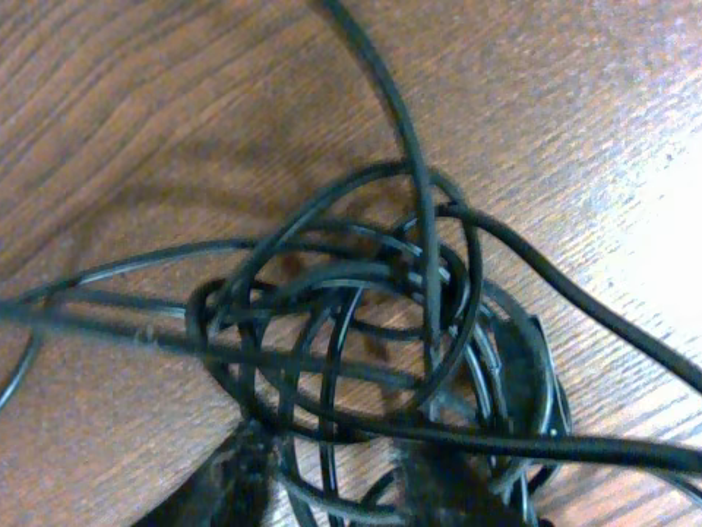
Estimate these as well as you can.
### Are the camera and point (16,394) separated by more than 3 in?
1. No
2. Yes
2

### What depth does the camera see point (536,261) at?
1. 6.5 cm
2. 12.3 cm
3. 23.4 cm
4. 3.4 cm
2

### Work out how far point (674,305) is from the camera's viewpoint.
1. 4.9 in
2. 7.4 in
1

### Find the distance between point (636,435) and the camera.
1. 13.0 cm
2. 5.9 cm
1

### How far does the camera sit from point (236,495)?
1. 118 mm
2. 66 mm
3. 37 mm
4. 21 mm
2

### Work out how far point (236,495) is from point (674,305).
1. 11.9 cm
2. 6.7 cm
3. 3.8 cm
1

